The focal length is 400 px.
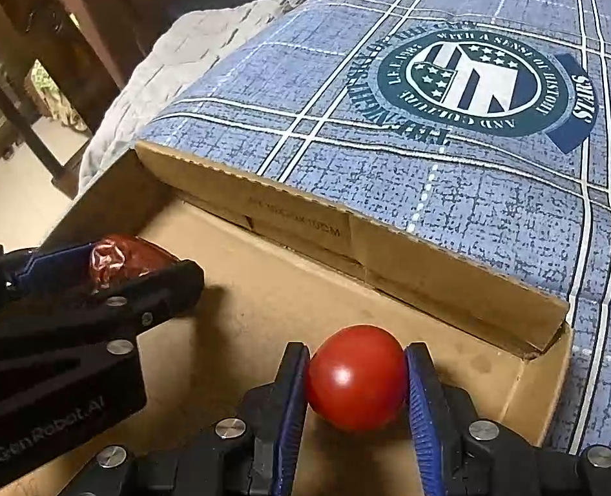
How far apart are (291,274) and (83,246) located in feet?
0.311

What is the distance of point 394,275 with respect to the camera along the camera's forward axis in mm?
125

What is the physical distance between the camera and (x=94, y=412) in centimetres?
7.9

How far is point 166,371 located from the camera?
147 millimetres

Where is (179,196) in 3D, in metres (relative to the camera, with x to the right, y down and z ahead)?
(-0.064, -0.026, 0.194)

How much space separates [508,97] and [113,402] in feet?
0.737

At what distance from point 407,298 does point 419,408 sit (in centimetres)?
5.3

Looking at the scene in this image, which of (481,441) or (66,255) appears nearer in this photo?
(481,441)

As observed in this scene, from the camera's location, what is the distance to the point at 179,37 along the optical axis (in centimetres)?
77.1

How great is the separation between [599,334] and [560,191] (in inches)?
2.65

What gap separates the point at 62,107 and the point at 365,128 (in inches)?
84.96

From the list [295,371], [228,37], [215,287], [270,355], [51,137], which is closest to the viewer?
[295,371]

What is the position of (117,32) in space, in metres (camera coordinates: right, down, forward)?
(-0.460, -0.503, 0.767)

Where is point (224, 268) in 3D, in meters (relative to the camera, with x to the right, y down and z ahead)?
(-0.035, 0.009, 0.167)

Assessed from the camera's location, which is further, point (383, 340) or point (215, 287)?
point (215, 287)

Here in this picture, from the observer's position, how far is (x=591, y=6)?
0.231 meters

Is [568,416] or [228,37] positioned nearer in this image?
[568,416]

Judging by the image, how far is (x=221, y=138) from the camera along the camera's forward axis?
0.218 m

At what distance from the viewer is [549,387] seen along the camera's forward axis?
0.270 ft

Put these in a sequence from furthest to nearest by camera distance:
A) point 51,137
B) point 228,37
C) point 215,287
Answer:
point 51,137 > point 228,37 > point 215,287

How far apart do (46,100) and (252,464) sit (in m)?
2.479

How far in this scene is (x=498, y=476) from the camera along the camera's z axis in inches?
2.25

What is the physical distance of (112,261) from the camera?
0.151m
